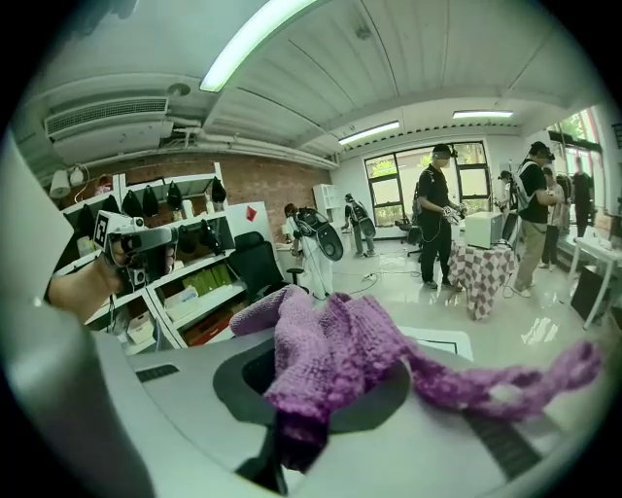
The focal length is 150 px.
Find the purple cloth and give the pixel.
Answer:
(340, 355)

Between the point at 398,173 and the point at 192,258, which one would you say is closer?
the point at 192,258

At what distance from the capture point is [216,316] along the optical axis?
1.745 m

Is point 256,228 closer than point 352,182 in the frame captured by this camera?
Yes

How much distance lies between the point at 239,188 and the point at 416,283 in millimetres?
3324

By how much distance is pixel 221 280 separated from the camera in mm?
1730

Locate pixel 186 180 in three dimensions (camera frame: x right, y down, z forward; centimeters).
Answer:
(-129.8, -72.5, 115.5)

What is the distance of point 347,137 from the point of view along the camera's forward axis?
2582 mm

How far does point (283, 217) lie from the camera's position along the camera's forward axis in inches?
124.93

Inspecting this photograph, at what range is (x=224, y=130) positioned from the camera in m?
1.921

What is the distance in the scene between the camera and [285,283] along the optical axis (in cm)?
184.0

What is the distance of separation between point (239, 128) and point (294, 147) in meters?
1.390

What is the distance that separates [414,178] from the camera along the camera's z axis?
12.393 ft

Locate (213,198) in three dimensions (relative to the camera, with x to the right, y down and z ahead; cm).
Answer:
(-110.5, -58.1, 141.5)

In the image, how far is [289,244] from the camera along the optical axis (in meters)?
3.005

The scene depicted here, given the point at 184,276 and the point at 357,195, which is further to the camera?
the point at 357,195

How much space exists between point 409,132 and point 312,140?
9.454 ft

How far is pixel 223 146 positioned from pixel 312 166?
2.885m
